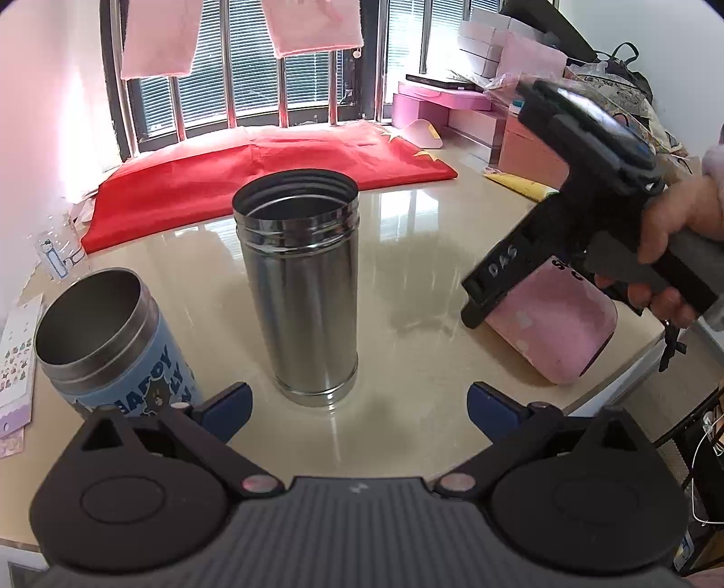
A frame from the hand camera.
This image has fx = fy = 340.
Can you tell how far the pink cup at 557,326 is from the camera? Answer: It's roughly 209 mm from the lens.
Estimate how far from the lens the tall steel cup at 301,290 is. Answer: 164 mm, roughly.
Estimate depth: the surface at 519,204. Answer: Roughly 491 mm.
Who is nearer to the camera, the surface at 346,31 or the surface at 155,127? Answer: I'd say the surface at 346,31.
